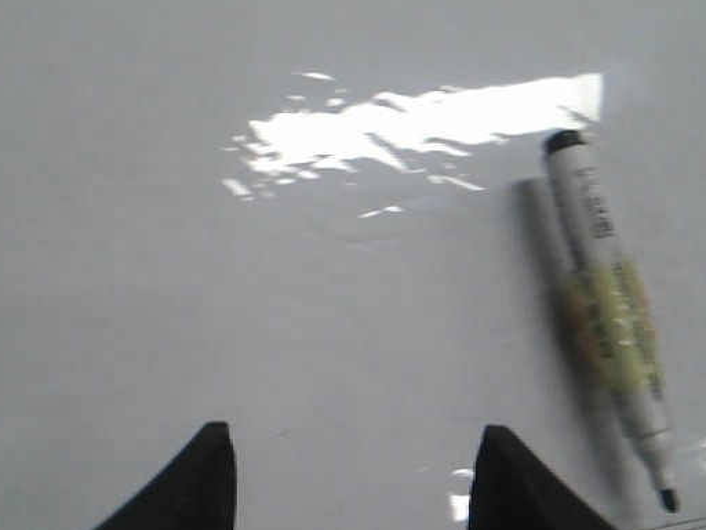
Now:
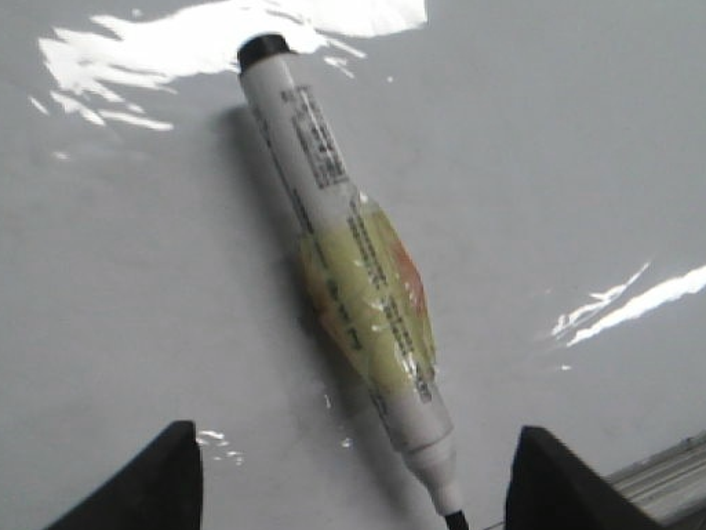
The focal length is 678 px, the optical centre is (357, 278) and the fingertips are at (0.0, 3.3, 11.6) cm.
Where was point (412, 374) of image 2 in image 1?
[648, 380]
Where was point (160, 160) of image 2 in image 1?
[475, 213]
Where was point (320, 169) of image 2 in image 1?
[595, 225]
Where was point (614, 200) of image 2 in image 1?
out of view
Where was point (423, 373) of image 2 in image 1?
[657, 380]
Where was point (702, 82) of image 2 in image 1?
out of view
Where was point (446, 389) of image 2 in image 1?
[670, 396]
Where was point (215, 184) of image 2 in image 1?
[509, 231]
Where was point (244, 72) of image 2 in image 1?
[550, 155]
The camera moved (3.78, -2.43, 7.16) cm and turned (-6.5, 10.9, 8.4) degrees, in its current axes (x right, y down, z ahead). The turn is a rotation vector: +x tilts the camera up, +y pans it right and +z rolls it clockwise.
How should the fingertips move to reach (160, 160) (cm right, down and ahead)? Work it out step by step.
Match in image 1: (475, 213)
Lens distortion: small
Without the rotation = (475, 213) rotated by (6.5, -10.9, -8.4) degrees = (330, 128)
Disparity in x = 330 - 160 = 170 px
Pixels from centre = 330 - 357 = -27 px
Depth = (focal length × move right - pixels from centre × move ahead) / disparity = (678 × 3.78 - (-27) × 7.16) / 170 = (2562.84 - (-193.32)) / 170 = 2756.16 / 170 = 16.2 cm
Right of the camera = (x - centre x) × depth / focal length = (160 - 357) × 16.2 / 678 = -4.7 cm
Down from the camera = (y - centre y) × depth / focal length = (160 - 278) × 16.2 / 678 = -2.8 cm
Offset = (right, down, depth) - fingertips = (-4.7, -2.8, 16.2) - (0.0, 3.3, 11.6) = (-4.7, -6.1, 4.6) cm
Between the fingers? no
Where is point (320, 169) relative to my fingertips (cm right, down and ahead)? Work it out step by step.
Match in image 1: (595, 225)
Lens distortion: small
Without the rotation = (595, 225) rotated by (6.5, -10.9, -8.4) degrees = (445, 127)
Disparity in x = 445 - 320 = 125 px
Pixels from centre = 445 - 357 = 88 px
Depth = (focal length × move right - pixels from centre × move ahead) / disparity = (678 × 3.78 - 88 × 7.16) / 125 = (2562.84 - 630.08) / 125 = 1932.76 / 125 = 15.5 cm
Right of the camera = (x - centre x) × depth / focal length = (320 - 357) × 15.5 / 678 = -0.8 cm
Down from the camera = (y - centre y) × depth / focal length = (169 - 278) × 15.5 / 678 = -2.5 cm
Offset = (right, down, depth) - fingertips = (-0.8, -2.5, 15.5) - (0.0, 3.3, 11.6) = (-0.8, -5.8, 3.9) cm
Between the fingers? no
